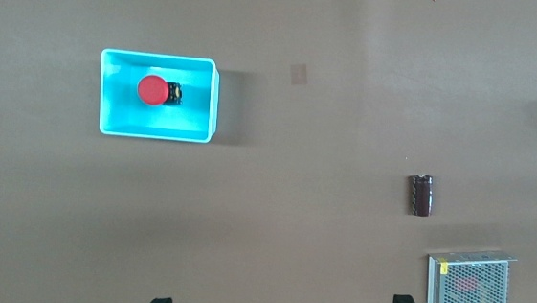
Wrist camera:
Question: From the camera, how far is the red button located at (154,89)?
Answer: approx. 47.7 cm

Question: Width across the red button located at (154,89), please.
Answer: approx. 3.9 cm

